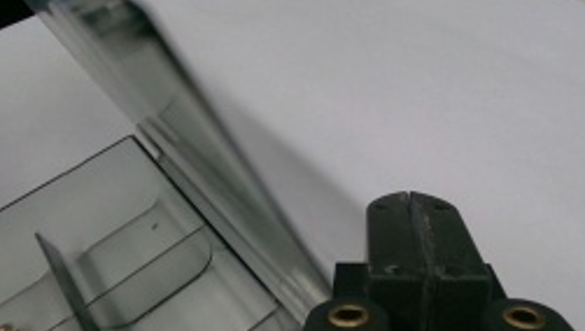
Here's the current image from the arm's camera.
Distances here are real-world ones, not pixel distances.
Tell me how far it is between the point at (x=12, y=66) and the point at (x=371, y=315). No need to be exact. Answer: The distance separating the point at (x=12, y=66) and the point at (x=371, y=315) is roughly 46 cm.
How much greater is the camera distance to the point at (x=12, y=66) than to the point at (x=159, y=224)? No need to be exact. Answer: The additional distance from the camera to the point at (x=12, y=66), beyond the point at (x=159, y=224), is 18 cm.
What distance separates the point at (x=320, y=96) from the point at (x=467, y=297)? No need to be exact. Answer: A straight line from the point at (x=320, y=96) to the point at (x=467, y=297) would be 26 cm long.
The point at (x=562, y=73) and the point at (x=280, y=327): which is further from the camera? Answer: Comparing the point at (x=562, y=73) with the point at (x=280, y=327), the object at greater depth is the point at (x=562, y=73).
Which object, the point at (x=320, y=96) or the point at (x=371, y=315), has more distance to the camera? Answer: Of the point at (x=320, y=96) and the point at (x=371, y=315), the one with the larger depth is the point at (x=320, y=96).
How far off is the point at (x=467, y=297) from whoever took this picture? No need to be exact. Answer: Looking through the camera, the point at (x=467, y=297) is about 7 cm away.
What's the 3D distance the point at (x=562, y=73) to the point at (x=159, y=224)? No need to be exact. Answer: Measured point to point, the point at (x=562, y=73) and the point at (x=159, y=224) are 24 cm apart.
